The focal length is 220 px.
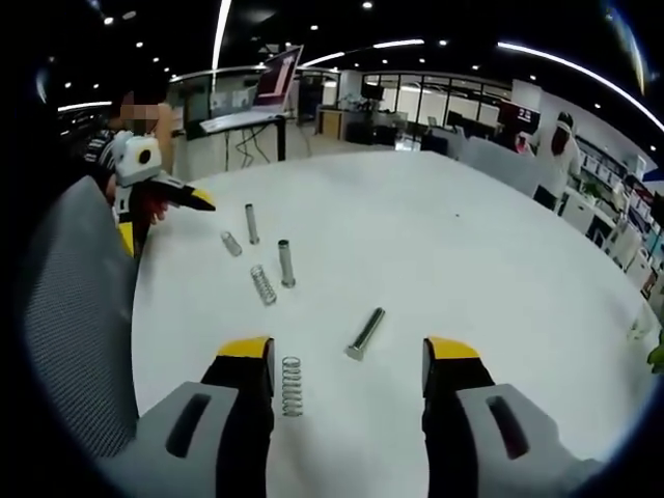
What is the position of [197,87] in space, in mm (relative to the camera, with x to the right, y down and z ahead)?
(-3444, -3841, 3423)

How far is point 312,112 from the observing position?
4.891 meters

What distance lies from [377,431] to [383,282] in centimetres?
17.3

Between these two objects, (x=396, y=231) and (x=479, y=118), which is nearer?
(x=396, y=231)

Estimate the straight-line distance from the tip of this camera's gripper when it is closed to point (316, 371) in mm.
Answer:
70

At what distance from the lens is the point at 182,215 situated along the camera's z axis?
0.369m

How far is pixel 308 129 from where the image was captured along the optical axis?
482.5 centimetres

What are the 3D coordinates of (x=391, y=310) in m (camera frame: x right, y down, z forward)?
(0.057, 0.071, 0.230)

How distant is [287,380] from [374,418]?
80 mm

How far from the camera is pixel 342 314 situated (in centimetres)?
22.3

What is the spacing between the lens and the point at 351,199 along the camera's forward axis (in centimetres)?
45.5

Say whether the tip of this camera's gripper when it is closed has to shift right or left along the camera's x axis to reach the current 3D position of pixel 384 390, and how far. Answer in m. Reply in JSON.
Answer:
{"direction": "right", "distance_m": 0.034}

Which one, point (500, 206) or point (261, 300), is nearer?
point (261, 300)

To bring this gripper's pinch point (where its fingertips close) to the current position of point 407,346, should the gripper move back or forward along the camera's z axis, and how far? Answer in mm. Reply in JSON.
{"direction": "forward", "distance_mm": 69}

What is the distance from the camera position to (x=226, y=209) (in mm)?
396

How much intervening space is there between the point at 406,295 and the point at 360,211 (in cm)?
21.1

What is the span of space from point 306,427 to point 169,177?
38.6 cm

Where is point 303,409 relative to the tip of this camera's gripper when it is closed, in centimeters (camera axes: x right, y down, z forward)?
(-3.3, 7.0, 1.4)

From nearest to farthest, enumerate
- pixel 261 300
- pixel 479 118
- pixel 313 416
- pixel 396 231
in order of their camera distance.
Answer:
pixel 313 416 → pixel 261 300 → pixel 396 231 → pixel 479 118

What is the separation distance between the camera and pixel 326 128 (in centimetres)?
482.4

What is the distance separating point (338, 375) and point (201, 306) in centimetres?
16.9

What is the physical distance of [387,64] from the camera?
449.3 cm

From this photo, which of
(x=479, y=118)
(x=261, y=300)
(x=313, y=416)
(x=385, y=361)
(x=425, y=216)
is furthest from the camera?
(x=479, y=118)

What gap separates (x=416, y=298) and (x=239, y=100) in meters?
5.883

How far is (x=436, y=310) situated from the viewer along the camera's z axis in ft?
0.758

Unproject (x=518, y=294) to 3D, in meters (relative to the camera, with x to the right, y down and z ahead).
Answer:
(0.277, 0.075, 0.252)

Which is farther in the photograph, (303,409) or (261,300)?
(261,300)
